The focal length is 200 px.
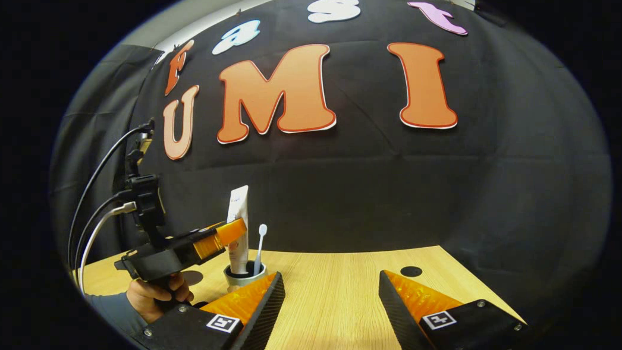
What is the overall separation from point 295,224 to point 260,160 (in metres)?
0.238

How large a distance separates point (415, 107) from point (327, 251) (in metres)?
0.531

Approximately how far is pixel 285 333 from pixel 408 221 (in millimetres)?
441

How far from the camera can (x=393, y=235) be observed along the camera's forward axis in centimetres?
49.0

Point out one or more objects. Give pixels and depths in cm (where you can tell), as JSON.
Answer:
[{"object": "white toothbrush", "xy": [259, 246]}, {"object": "tube", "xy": [239, 202], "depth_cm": 32.0}, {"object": "grey cup", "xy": [241, 277]}, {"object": "wooden table", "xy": [338, 325], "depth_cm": 21.7}]

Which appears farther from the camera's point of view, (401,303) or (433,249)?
(433,249)

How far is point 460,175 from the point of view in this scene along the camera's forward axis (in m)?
0.394

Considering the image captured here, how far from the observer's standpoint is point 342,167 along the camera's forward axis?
0.482 meters

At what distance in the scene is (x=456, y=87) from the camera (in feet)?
1.140

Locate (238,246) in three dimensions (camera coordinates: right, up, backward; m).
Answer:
(-0.134, -0.142, -0.303)

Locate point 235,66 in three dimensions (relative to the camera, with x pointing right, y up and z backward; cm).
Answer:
(-26.2, 42.2, -50.5)

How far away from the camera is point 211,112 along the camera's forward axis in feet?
1.808

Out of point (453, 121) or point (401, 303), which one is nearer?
point (401, 303)

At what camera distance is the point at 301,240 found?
56.3 cm

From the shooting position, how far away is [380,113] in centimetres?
42.7

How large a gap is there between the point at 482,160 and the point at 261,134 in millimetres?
625

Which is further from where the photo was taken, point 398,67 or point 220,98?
point 220,98

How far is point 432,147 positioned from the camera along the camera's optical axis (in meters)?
0.406
